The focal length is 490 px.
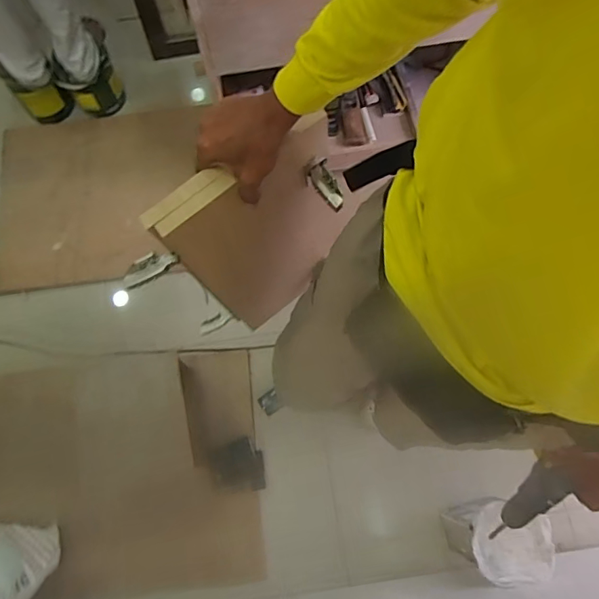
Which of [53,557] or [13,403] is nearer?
[53,557]

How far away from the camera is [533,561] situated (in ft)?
3.469

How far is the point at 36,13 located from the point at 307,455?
4.650 ft

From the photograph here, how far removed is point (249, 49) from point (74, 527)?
3.998 ft

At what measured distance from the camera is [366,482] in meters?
1.353

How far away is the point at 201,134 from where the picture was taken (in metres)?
0.550

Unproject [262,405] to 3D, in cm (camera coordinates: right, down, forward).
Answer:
(-10.3, 29.4, 136.3)

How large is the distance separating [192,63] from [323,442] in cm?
139.0

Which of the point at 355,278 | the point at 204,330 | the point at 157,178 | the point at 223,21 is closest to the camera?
the point at 355,278

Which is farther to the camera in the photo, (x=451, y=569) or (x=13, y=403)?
(x=13, y=403)

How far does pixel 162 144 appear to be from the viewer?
1.593m

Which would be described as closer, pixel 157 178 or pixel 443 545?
pixel 443 545

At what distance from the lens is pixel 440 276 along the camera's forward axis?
1.483ft

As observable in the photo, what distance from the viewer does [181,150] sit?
160.2 cm

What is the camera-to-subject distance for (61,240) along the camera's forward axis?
1.509 metres

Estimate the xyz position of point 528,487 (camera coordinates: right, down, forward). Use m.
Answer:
(0.319, 0.262, 0.699)

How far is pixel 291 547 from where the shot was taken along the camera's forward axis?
1237 mm

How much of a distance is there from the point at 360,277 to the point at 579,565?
93.7cm

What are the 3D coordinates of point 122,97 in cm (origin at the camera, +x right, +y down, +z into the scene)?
(-61.4, -70.4, 167.1)

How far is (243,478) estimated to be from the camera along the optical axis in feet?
4.160

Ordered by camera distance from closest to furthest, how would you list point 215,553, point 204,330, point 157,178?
1. point 204,330
2. point 215,553
3. point 157,178

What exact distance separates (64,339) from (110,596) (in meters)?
0.692

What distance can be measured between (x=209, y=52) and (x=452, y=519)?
1.205 meters
